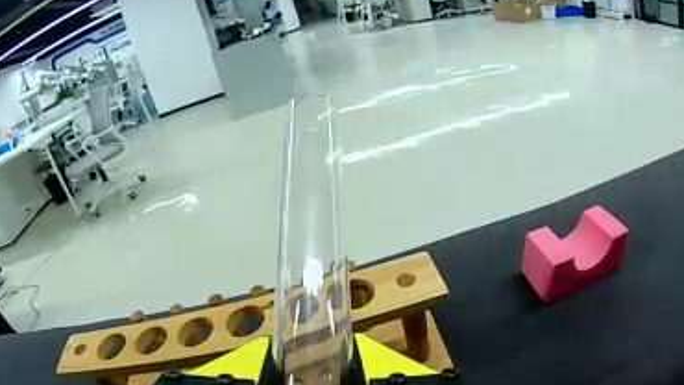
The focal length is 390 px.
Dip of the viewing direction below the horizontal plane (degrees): 30
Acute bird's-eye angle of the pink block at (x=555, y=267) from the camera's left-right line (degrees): 9
